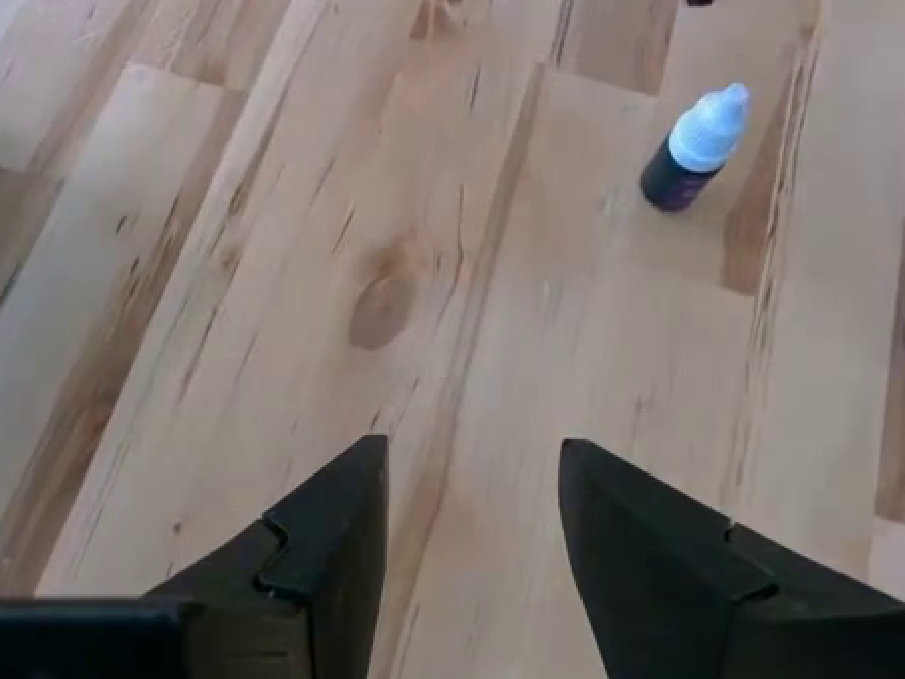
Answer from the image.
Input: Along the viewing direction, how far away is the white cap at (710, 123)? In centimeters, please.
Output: That's 17.6 cm.
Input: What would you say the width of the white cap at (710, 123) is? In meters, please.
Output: 0.015 m wide.
